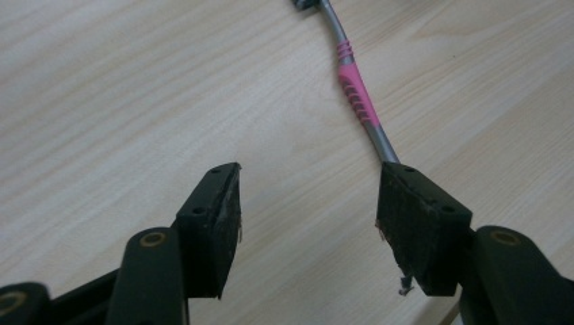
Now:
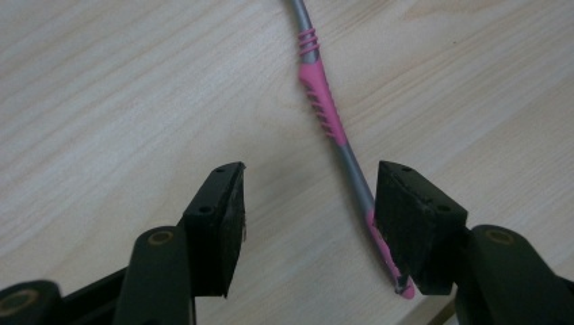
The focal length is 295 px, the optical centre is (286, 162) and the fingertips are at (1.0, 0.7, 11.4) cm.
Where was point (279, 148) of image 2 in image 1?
[323, 132]
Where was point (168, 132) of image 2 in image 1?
[233, 117]
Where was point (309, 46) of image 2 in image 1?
[345, 53]
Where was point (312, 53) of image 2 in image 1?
[348, 57]
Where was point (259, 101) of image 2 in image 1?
[306, 95]
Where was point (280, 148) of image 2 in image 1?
[325, 132]
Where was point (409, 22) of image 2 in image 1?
[418, 40]
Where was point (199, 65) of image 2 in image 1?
[259, 68]
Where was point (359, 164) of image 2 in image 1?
[391, 145]
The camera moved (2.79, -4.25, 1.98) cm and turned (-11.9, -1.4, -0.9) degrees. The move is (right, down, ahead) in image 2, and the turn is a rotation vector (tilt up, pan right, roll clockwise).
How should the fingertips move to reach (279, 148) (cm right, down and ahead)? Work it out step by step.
In image 1: (323, 132)
Lens distortion: small
Without the rotation = (323, 132) rotated by (11.9, 1.4, 0.9) degrees = (333, 68)
Disparity in y = 68 - 148 = -80 px
Pixels from centre = 68 - 162 = -94 px
Depth = (focal length × move down - pixels from centre × move ahead) / disparity = (295 × (-4.25) - (-94) × 1.98) / (-80) = (-1253.75 - (-186.12)) / (-80) = -1067.63 / (-80) = 13.3 cm
Right of the camera = (x - centre x) × depth / focal length = (279 - 286) × 13.3 / 295 = -0.3 cm
Down from the camera = (y - centre y) × depth / focal length = (148 - 162) × 13.3 / 295 = -0.6 cm
Offset = (right, down, depth) - fingertips = (-0.3, -0.6, 13.3) - (1.0, 0.7, 11.4) = (-1.3, -1.3, 1.9) cm
Between the fingers? no
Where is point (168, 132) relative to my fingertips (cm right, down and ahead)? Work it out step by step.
In image 1: (233, 117)
Lens distortion: small
Without the rotation = (233, 117) rotated by (11.9, 1.4, 0.9) degrees = (239, 51)
Disparity in y = 51 - 132 = -81 px
Pixels from centre = 51 - 162 = -111 px
Depth = (focal length × move down - pixels from centre × move ahead) / disparity = (295 × (-4.25) - (-111) × 1.98) / (-81) = (-1253.75 - (-219.78)) / (-81) = -1033.97 / (-81) = 12.8 cm
Right of the camera = (x - centre x) × depth / focal length = (168 - 286) × 12.8 / 295 = -5.1 cm
Down from the camera = (y - centre y) × depth / focal length = (132 - 162) × 12.8 / 295 = -1.3 cm
Offset = (right, down, depth) - fingertips = (-5.1, -1.3, 12.8) - (1.0, 0.7, 11.4) = (-6.1, -2.0, 1.4) cm
Between the fingers? no
